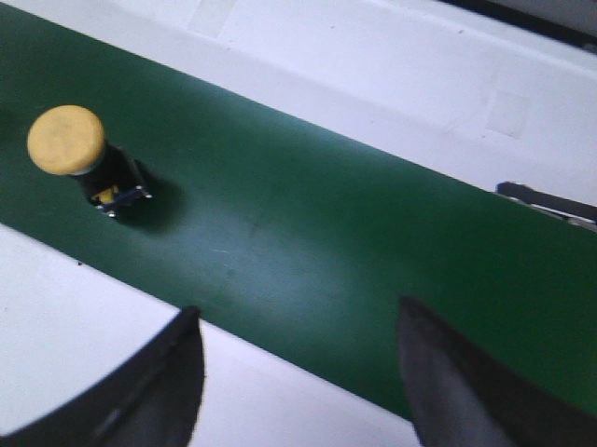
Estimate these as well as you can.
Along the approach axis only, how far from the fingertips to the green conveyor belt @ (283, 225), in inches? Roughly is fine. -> 7 in
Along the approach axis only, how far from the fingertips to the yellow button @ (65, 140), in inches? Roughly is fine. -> 5 in
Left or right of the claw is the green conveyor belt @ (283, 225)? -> left
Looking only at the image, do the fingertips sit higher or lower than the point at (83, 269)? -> lower
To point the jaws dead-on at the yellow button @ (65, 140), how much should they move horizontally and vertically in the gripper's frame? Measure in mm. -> left by 116 mm / up by 25 mm
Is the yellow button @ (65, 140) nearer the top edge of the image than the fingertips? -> yes
